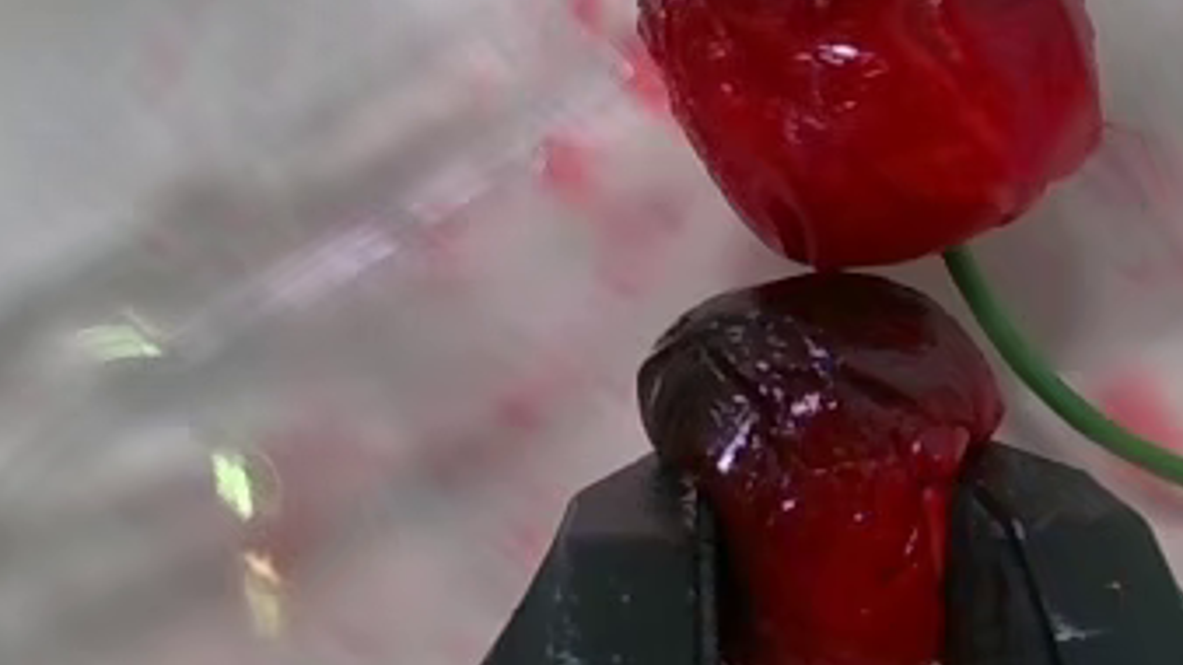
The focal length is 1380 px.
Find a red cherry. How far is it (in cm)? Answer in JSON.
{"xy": [820, 404], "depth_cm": 8.7}
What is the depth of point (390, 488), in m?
0.109
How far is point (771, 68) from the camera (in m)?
0.086
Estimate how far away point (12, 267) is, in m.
0.106
